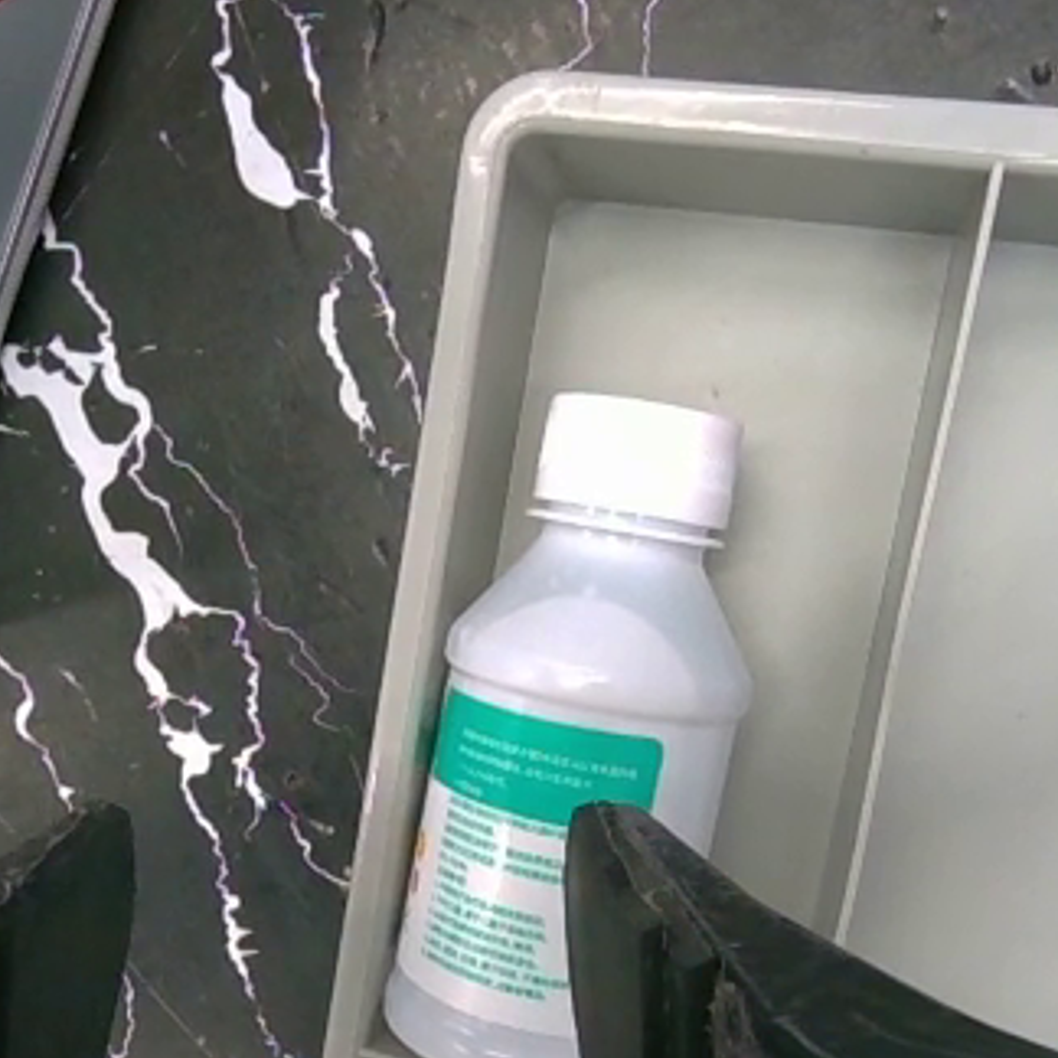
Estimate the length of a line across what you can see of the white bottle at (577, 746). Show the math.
Actual size ~ 4.1 cm
Opposite edges: (441, 716), (722, 778)
Size in pixels = sqrt((722 - 441)**2 + (778 - 716)**2) = 288 px
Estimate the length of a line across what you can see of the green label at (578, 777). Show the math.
Actual size ~ 3.1 cm
Opposite edges: (439, 742), (654, 796)
Size in pixels = sqrt((654 - 439)**2 + (796 - 742)**2) = 222 px
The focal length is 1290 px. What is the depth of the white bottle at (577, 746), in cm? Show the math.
Distance from the camera = focal length * actual size / size in pixels = 1290 * 4.1 / 288 = 18.4 cm
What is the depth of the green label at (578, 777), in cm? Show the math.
Distance from the camera = focal length * actual size / size in pixels = 1290 * 3.1 / 222 = 18.0 cm
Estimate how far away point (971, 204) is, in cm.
17.9
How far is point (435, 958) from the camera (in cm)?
18.7
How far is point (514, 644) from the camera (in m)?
0.18
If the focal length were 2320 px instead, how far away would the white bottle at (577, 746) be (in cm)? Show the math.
Distance from the camera = focal length * actual size / size in pixels = 2320 * 4.1 / 288 = 33.0 cm
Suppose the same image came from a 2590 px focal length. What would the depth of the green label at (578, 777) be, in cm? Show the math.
Distance from the camera = focal length * actual size / size in pixels = 2590 * 3.1 / 222 = 36.2 cm
